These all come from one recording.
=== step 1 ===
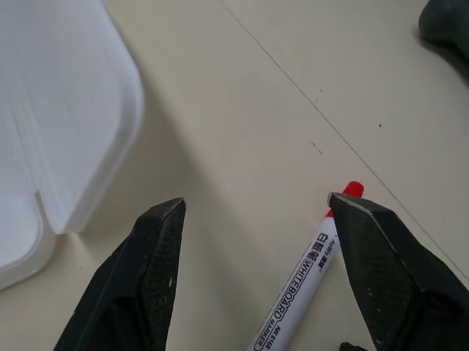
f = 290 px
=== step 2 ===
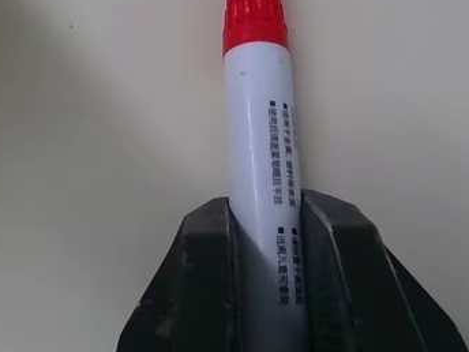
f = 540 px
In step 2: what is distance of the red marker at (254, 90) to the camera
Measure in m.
0.099 meters
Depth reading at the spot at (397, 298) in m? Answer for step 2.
0.067 meters
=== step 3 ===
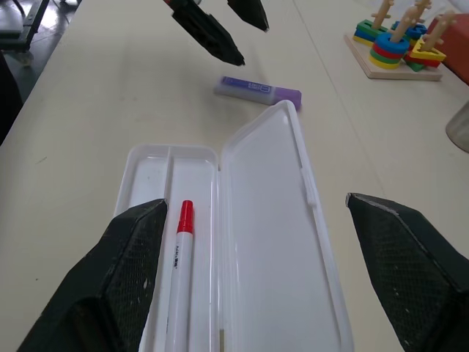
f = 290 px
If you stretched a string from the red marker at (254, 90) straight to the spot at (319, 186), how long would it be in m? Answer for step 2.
0.026 meters
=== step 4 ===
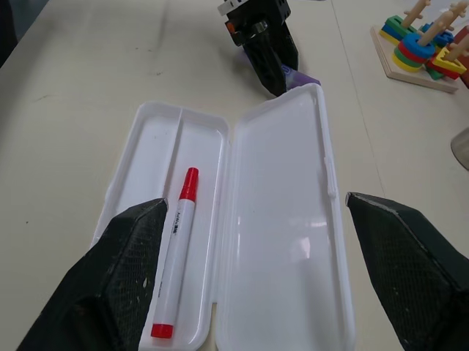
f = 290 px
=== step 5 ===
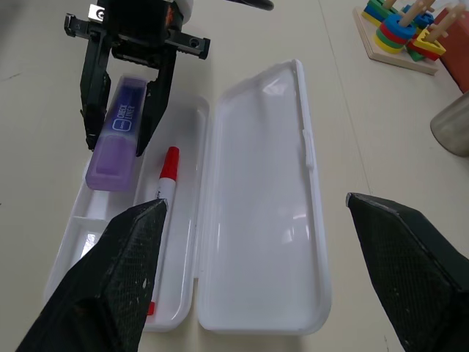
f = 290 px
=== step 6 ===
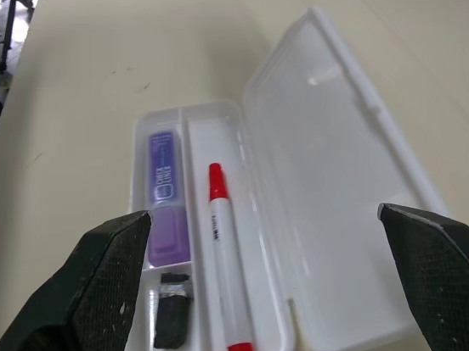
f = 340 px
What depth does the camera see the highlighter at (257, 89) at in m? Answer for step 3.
0.369 meters
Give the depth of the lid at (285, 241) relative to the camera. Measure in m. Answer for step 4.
0.188 meters
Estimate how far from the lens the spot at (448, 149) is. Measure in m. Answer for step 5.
0.397 meters
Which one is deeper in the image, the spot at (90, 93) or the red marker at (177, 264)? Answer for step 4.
The spot at (90, 93)
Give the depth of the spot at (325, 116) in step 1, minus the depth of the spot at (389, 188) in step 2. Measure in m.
0.103 meters
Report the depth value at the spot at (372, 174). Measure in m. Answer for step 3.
0.326 meters
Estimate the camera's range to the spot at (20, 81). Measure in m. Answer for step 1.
0.179 meters
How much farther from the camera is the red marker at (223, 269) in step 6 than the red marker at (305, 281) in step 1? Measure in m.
0.057 meters
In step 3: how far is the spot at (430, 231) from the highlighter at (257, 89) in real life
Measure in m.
0.326 meters
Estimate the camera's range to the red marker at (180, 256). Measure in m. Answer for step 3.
0.229 meters
